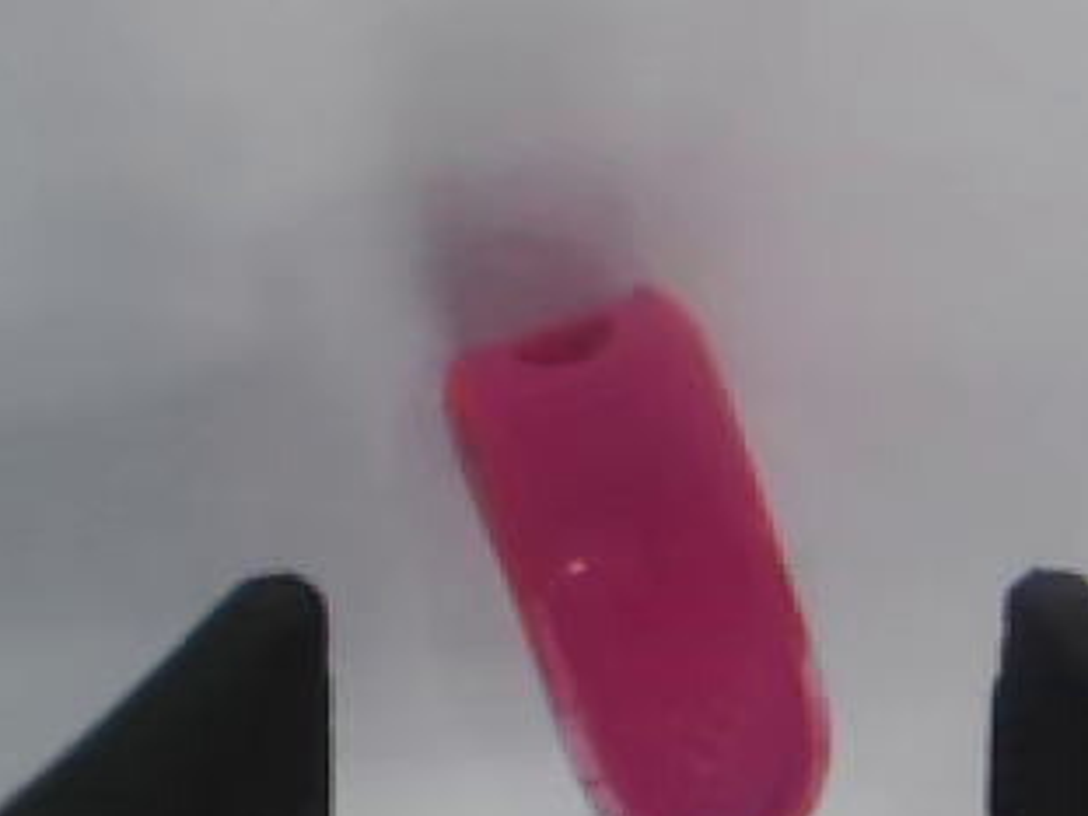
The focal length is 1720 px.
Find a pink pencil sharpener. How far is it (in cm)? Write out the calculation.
Pixel: (641, 569)
Edges: (527, 633), (780, 542)
Size in the image = √((780 - 527)² + (633 - 542)²) = 269 px
True size ≈ 1.9 cm
Depth = focal length × true size / size in the image = 1720 × 1.9 / 269 = 12.1 cm
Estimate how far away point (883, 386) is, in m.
0.154
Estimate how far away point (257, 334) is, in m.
0.139
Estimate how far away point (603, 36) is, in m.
0.137
